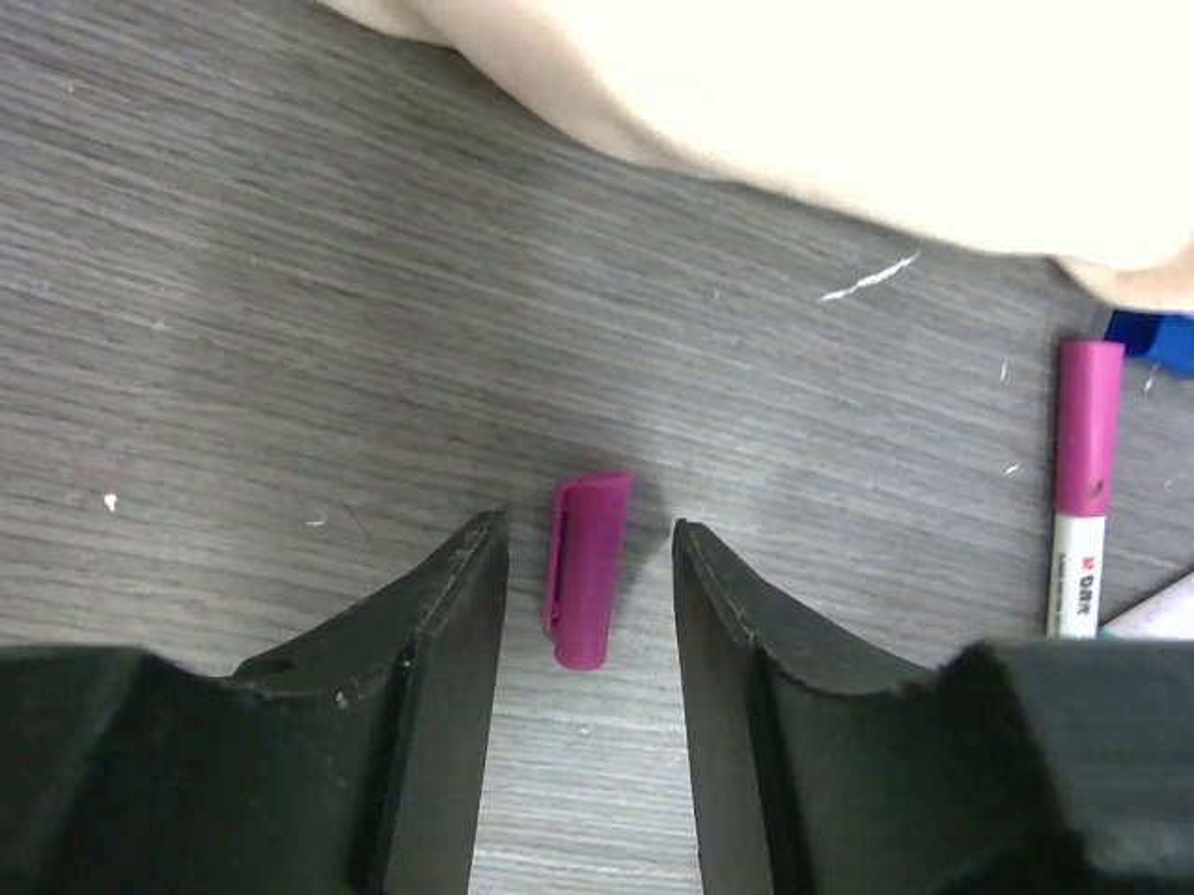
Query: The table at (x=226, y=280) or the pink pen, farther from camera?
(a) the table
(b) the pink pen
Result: b
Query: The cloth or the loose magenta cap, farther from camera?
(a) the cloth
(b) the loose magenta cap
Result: b
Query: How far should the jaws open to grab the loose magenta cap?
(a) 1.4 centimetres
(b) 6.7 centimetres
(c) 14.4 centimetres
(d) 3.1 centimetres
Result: a
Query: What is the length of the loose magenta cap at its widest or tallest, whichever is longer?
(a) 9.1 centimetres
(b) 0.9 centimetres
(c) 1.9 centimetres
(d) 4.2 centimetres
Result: d
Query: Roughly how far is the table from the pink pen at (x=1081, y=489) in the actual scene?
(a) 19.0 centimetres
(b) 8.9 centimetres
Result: a
